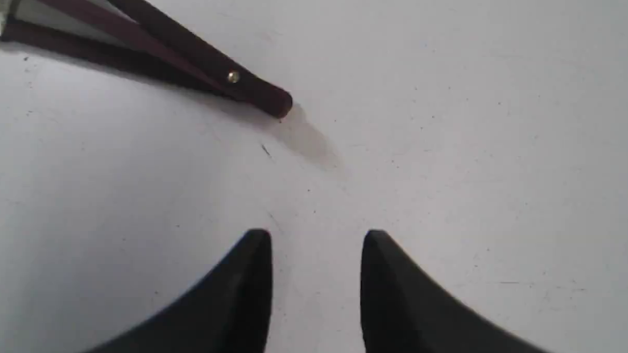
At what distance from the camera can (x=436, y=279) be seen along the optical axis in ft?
0.710

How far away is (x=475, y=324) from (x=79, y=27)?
22.4 centimetres

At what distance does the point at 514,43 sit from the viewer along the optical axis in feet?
0.766

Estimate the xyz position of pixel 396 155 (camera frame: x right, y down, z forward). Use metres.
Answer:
(0.039, -0.010, 0.224)

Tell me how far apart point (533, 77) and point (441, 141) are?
5.8 cm

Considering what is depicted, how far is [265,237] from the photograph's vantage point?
11.0 centimetres

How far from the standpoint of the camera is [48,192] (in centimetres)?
21.6

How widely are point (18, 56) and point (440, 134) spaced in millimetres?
205

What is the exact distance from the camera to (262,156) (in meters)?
0.222

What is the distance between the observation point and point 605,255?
0.725 ft

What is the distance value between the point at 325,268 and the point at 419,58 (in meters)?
0.112

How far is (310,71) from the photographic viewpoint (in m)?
0.228

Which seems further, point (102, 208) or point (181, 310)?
point (102, 208)

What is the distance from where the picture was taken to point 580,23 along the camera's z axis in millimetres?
236

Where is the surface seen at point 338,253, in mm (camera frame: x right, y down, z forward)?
(11, 35, 217)

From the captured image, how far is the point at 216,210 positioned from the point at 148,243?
0.107ft

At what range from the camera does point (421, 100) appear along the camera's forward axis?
228mm

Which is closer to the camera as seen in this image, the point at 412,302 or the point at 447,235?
the point at 412,302

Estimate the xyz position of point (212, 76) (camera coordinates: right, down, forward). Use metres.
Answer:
(-0.046, -0.045, 0.211)

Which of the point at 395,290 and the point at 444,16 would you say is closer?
the point at 395,290

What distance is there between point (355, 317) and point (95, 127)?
5.81 inches
